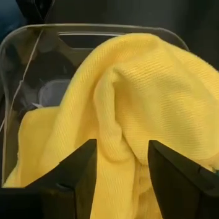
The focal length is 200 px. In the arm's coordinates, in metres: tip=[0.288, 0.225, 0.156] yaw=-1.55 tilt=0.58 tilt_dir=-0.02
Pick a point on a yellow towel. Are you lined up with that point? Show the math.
Yellow towel: at (154, 99)
Going straight down, the gripper lands at: (116, 150)
Offset right in the image ≈ 0.029 m
Offset up in the image ≈ 0.038 m
Image right, in the arm's axes = (cos(yaw), sin(yaw)) = (cos(-1.55), sin(-1.55)) = (0.021, -1.000)
Image up, in the arm's axes = (-sin(yaw), cos(yaw)) = (1.000, 0.021)
Move = offset right × image right + offset up × image up = 0.029 × (0.021, -1.000) + 0.038 × (1.000, 0.021) = (0.039, -0.028) m
Target = tip + move = (0.288, 0.225) + (0.039, -0.028) = (0.327, 0.197) m
Distance to move = √(0.039² + (-0.028)²) = 0.048 m
Lined up (within 0.02 m)? 0.048 ≥ 0.02, so no
